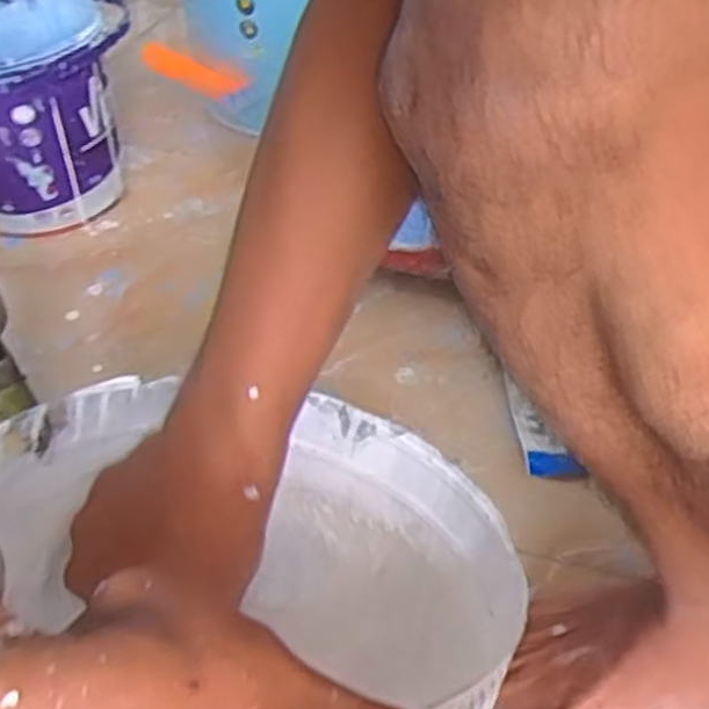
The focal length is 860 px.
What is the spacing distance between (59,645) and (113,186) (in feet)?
2.521

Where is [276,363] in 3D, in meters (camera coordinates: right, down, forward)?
(-0.033, 0.004, 0.374)

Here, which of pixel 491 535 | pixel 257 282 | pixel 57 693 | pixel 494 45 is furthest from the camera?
pixel 491 535

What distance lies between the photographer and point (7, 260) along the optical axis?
2.789 feet

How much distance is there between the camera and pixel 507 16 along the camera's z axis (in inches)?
7.51

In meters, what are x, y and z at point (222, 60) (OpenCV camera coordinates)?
(-0.148, -0.328, 0.953)

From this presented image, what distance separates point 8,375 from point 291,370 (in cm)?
28.7

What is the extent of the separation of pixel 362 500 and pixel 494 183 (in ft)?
0.974

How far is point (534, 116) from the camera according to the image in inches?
7.70

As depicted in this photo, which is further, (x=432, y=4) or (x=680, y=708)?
(x=680, y=708)

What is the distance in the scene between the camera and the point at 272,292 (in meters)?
0.370

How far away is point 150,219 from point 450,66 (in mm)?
730

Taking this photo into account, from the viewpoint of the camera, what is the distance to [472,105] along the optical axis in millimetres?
203

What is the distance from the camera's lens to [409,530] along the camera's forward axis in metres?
0.469

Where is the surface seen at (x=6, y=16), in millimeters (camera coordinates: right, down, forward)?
(-362, -351, 893)

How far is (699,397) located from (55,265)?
0.721 metres

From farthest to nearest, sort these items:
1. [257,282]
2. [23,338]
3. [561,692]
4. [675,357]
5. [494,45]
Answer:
[23,338], [561,692], [257,282], [675,357], [494,45]

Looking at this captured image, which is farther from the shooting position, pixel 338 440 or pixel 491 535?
pixel 338 440

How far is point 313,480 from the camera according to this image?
1.613ft

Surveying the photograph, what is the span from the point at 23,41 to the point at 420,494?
710 millimetres

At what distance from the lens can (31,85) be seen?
771 mm

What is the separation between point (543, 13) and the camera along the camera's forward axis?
0.610 ft

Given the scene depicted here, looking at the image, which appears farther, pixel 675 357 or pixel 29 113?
pixel 29 113
